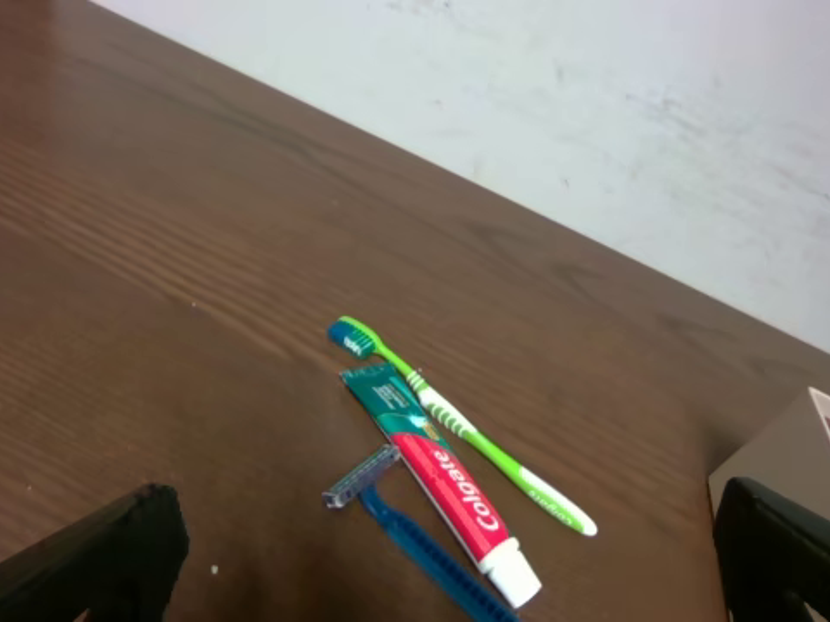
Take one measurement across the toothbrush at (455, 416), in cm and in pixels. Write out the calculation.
Real size: about 18.3 cm
Endpoints: (336, 322), (596, 529)
Size in the image = sqrt((596 - 336)^2 + (529 - 322)^2) = 332 px
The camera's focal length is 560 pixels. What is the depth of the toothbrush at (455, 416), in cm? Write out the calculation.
Distance = focal length * real size / size in the image = 560 * 18.3 / 332 = 30.9 cm
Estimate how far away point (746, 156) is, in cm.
52.2
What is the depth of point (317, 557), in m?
0.234
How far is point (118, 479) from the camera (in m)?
0.228
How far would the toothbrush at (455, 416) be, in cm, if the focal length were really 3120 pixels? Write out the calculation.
Distance = focal length * real size / size in the image = 3120 * 18.3 / 332 = 172.0 cm
